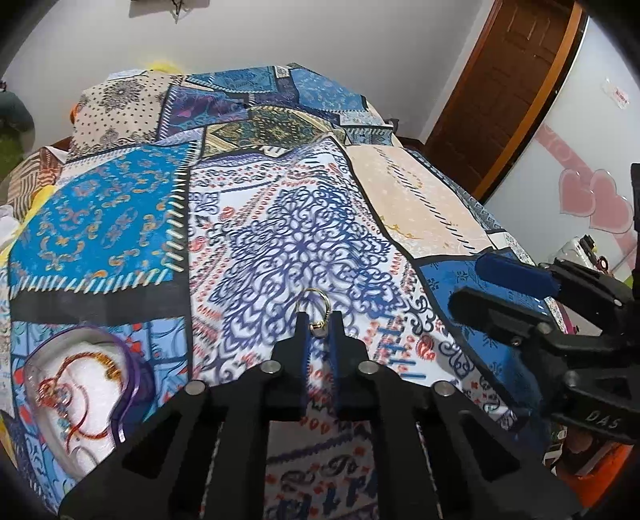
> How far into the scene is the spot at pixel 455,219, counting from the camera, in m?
The estimated depth of the spot at pixel 455,219 from the camera is 0.257 m.
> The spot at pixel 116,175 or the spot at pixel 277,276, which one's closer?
Between the spot at pixel 277,276 and the spot at pixel 116,175, the one closer to the camera is the spot at pixel 277,276.
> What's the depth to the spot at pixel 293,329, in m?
The camera sees the spot at pixel 293,329 at a depth of 0.119 m.
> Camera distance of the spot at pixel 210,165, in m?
The distance from the camera to the spot at pixel 210,165 is 0.225 m.
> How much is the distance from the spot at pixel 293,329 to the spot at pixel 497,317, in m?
The spot at pixel 293,329 and the spot at pixel 497,317 sit about 0.096 m from each other.
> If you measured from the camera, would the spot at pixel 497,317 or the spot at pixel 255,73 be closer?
When the spot at pixel 497,317 and the spot at pixel 255,73 are compared by distance to the camera, the closer is the spot at pixel 497,317.
